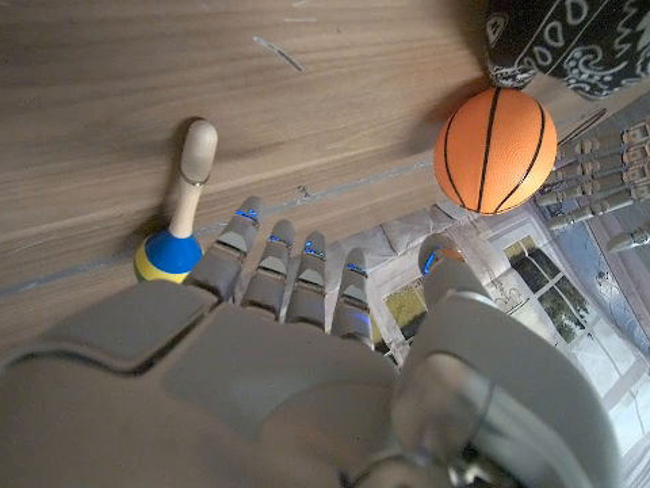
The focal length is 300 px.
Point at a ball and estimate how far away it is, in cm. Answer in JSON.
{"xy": [496, 147], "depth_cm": 26.5}
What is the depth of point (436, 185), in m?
0.589
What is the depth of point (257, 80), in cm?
17.5
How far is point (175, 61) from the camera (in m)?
0.144
